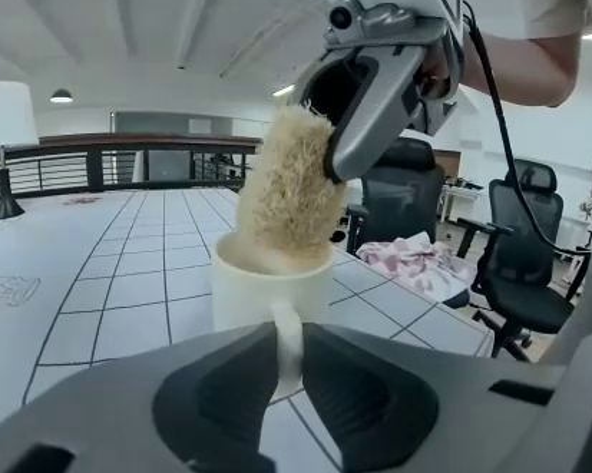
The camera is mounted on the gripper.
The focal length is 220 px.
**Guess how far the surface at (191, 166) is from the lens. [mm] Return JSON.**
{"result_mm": 5102}

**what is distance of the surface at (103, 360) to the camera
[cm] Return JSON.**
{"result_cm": 13}

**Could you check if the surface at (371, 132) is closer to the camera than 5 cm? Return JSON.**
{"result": false}

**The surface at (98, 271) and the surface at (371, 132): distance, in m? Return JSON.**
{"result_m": 0.35}

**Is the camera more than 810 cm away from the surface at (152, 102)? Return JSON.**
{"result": false}

